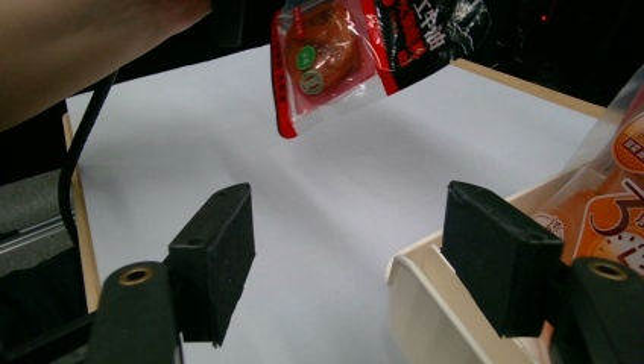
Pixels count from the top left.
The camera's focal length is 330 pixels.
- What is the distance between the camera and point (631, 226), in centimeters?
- 15.4 centimeters.
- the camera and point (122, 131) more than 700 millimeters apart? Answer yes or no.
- No.
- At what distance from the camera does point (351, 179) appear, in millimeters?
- 315 millimeters.
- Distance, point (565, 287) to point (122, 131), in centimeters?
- 46.0 centimeters.
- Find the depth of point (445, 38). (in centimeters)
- 17.4 centimeters.
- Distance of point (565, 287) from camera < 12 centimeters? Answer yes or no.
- Yes.
